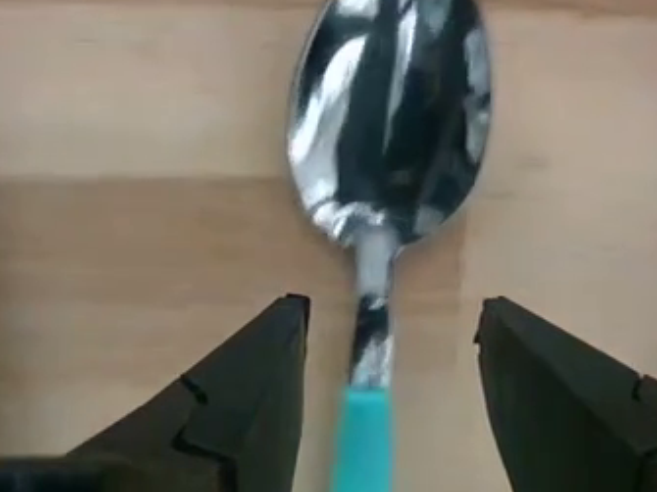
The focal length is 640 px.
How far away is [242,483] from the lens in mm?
62

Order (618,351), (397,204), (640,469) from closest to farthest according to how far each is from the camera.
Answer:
(640,469), (397,204), (618,351)

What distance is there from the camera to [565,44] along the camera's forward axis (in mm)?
127

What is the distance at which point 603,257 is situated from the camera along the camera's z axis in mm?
139

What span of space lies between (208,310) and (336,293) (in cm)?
2.7

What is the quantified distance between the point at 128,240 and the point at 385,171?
54 millimetres

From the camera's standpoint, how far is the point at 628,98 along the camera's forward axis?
0.428ft

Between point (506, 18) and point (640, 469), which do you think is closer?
point (640, 469)

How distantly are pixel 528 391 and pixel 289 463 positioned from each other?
0.113 ft

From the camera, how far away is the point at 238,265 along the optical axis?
0.438 feet

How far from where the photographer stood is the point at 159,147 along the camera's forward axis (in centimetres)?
12.7

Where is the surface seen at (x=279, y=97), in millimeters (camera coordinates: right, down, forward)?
(-10, -30, 126)

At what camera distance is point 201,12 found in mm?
121

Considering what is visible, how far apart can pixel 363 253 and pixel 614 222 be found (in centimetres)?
5.7

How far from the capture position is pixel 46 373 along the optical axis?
0.136 m

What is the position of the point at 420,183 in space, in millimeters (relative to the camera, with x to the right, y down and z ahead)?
(17, -12, 119)

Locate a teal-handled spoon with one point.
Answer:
(385,89)
